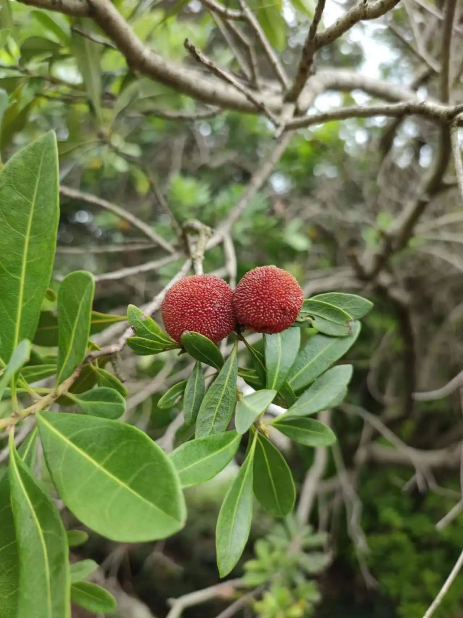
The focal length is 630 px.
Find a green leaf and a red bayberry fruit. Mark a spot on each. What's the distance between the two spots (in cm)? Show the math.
Green leaf: pixel (111, 476), depth ≈ 13.6 cm
Red bayberry fruit: pixel (199, 308), depth ≈ 16.9 cm
Gap in the image plane ≈ 4.0 cm
Depth gap = 16.9 - 13.6 = 3.3 cm
Distance = √(gap in the image plane² + depth gap²) = √(4.0² + 3.3²) = 5.2 cm
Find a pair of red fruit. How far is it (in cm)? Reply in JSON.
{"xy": [230, 306], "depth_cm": 17.6}
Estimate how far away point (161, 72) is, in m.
0.256
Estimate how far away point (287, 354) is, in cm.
17.2
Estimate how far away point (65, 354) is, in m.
0.155
